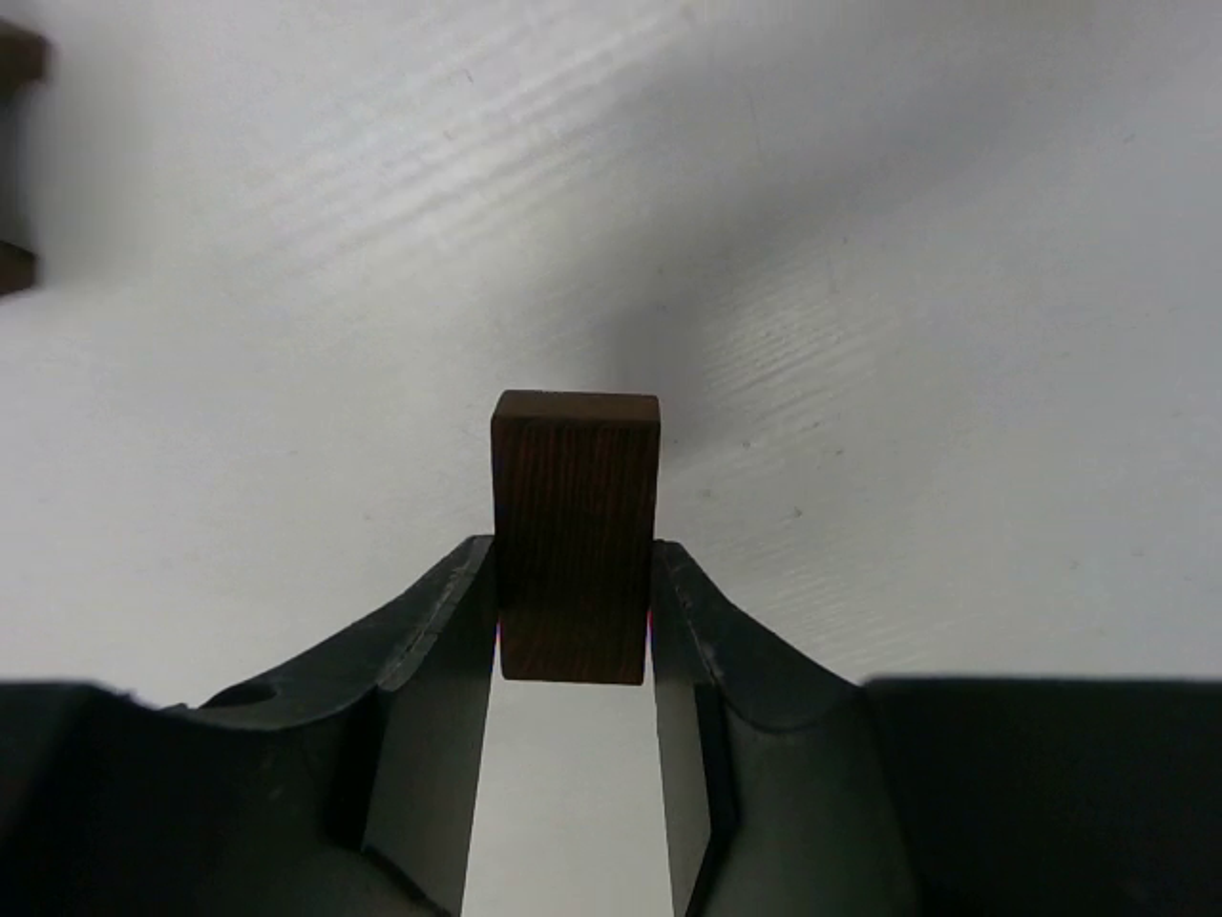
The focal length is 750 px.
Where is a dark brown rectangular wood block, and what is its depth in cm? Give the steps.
Pixel: (575, 533)
Edges: (495, 534), (651, 540)
Size in pixels = √((651 - 495)² + (540 - 534)²) = 156 px
Physical size ≈ 3.0 cm
Distance = focal length · physical size / size in pixels = 750 · 3.0 / 156 = 14.4 cm
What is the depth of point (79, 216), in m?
0.18
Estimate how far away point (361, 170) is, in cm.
16.9
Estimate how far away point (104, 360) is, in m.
0.19
